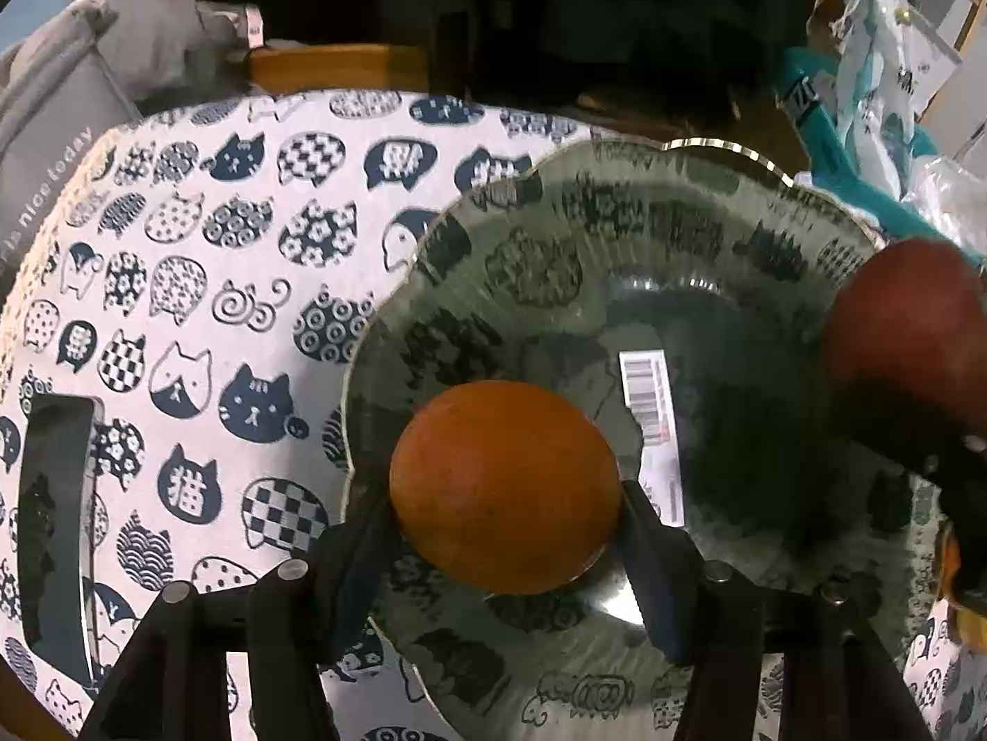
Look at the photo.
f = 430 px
estimated width of the orange located at (503,478): 5.6cm
the orange located at (503,478) range from camera: 9.0cm
